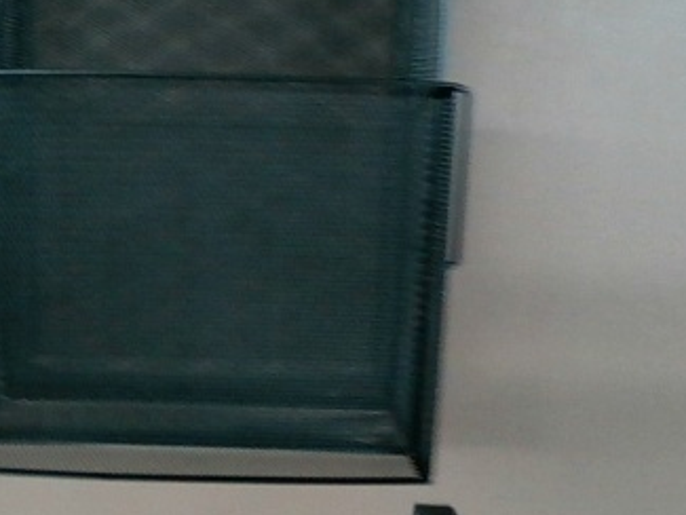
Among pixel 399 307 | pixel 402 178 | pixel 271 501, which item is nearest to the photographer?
pixel 399 307

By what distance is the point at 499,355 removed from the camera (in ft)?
1.895

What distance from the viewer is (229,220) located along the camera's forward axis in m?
0.524

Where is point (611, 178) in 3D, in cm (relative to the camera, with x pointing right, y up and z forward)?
(17.4, 5.3, 56.2)

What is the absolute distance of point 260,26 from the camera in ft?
1.678

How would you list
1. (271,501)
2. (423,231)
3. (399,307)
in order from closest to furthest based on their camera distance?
(423,231)
(399,307)
(271,501)

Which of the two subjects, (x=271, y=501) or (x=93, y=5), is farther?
(x=271, y=501)

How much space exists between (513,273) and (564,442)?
0.418 ft

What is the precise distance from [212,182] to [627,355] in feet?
1.008

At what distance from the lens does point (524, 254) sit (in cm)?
56.5

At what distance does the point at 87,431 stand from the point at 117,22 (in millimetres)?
253

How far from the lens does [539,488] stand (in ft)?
1.973

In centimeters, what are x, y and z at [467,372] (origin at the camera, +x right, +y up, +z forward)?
(8.3, -7.8, 57.7)

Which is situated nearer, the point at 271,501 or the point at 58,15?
the point at 58,15

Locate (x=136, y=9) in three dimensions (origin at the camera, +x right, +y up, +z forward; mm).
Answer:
(-130, 157, 499)

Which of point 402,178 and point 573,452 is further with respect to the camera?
point 573,452

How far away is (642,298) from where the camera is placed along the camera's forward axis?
1.908 feet

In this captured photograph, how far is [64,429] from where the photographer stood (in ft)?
1.419

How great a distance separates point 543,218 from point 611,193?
0.047 m

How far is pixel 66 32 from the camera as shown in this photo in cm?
49.6

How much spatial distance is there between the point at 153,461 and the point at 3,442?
3.17 inches

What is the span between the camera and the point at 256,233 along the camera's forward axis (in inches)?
20.78

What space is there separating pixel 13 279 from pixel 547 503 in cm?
40.1
